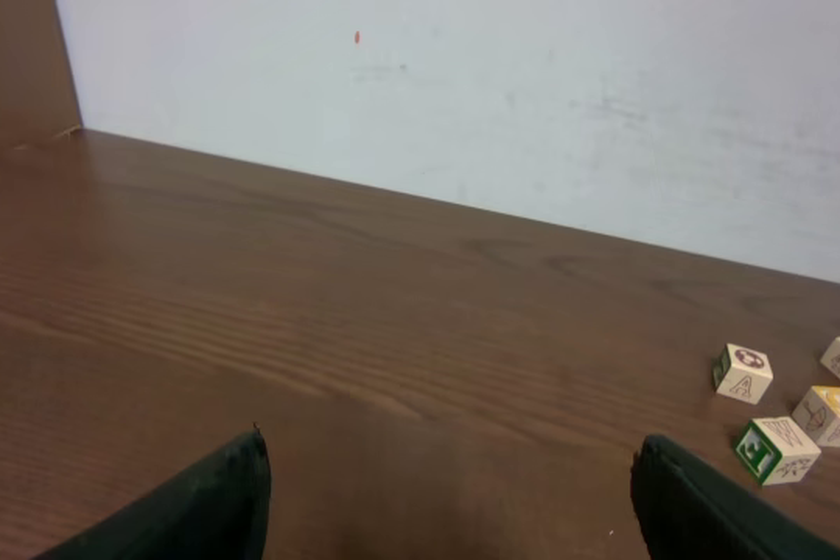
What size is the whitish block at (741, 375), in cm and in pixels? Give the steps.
Physical size: about 3.7 cm
Edge pixels: (735, 397), (749, 350)
Apparent size = sqrt((749 - 735)^2 + (397 - 350)^2) = 49 px
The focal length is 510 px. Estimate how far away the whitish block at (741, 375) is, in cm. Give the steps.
Distance from the camera = focal length * physical size / apparent size = 510 * 3.7 / 49 = 38.5 cm
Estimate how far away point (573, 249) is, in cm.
56.4
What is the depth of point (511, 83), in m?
0.542
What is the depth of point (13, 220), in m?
0.445
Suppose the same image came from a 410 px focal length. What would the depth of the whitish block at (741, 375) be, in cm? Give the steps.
Distance from the camera = focal length * physical size / apparent size = 410 * 3.7 / 49 = 31.0 cm
